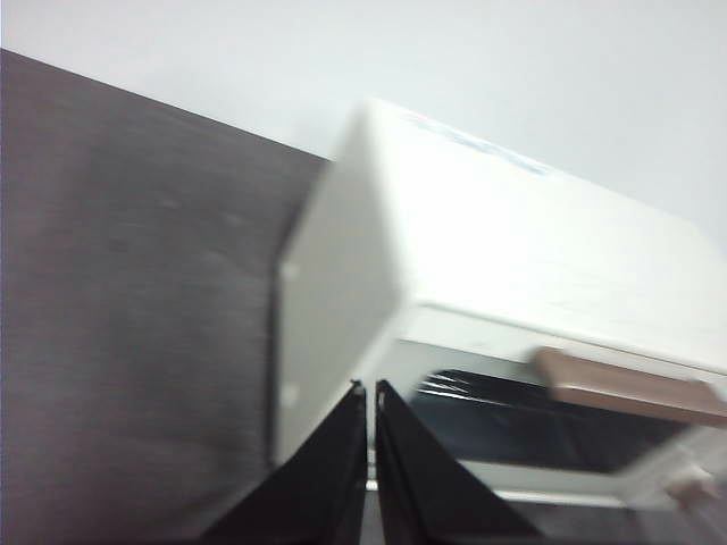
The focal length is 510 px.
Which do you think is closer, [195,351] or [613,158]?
[195,351]

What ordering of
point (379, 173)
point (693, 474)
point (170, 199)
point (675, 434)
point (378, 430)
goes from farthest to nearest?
point (170, 199) → point (693, 474) → point (675, 434) → point (379, 173) → point (378, 430)

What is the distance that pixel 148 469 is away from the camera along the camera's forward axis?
0.33m

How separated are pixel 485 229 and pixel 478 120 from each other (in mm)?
474

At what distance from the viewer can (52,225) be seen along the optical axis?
438 mm

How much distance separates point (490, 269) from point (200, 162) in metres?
0.44

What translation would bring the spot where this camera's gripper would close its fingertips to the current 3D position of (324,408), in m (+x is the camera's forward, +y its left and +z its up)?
(0.164, 0.028, -0.046)

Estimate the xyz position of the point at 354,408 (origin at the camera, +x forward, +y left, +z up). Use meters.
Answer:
(0.103, 0.003, -0.027)

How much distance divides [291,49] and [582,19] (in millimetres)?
359

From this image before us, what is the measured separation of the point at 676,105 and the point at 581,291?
0.60 meters

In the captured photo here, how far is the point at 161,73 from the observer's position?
0.63m

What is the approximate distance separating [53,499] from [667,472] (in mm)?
434

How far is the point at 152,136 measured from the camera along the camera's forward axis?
1.957ft

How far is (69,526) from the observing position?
0.941 ft

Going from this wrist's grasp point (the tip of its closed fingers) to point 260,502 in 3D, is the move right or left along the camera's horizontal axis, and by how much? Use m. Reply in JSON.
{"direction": "left", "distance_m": 0.017}

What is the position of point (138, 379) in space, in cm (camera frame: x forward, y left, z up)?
(36.9, 16.6, -7.6)

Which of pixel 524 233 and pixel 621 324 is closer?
pixel 621 324

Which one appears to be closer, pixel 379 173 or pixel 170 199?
pixel 379 173

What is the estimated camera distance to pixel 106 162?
52.8 centimetres

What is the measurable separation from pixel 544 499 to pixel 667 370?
6.97 inches

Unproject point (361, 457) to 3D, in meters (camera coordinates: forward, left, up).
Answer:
(0.098, 0.002, -0.035)

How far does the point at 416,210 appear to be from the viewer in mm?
277

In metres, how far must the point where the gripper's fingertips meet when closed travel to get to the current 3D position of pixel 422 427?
0.03

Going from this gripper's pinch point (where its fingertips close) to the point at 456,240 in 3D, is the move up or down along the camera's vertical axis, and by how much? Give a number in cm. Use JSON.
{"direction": "up", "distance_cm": 4.7}

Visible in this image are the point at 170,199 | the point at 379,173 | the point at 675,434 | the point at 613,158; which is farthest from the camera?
the point at 613,158

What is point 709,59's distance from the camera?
698 millimetres

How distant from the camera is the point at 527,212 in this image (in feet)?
1.12
